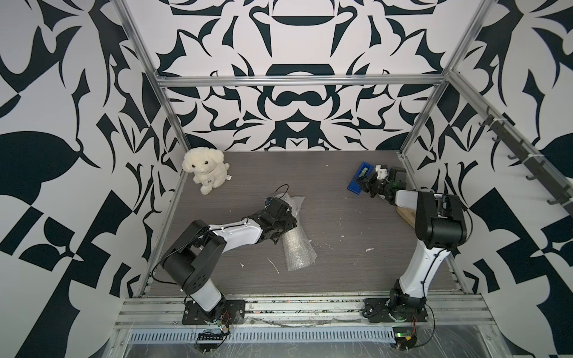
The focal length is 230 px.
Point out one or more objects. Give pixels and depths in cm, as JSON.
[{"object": "clear bubble wrap sheet", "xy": [300, 253], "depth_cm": 82.9}, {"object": "white plush toy dog", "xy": [207, 166], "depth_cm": 94.6}, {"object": "white slotted cable duct", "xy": [354, 334], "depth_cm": 72.2}]
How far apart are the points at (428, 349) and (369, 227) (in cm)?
41.8
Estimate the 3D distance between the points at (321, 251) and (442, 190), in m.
0.59
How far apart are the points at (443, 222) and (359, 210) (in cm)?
46.7
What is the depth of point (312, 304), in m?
0.78
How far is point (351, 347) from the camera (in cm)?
69.7
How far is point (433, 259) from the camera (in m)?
0.58
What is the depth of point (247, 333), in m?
0.72
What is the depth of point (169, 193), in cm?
108.4
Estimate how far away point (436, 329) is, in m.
0.72
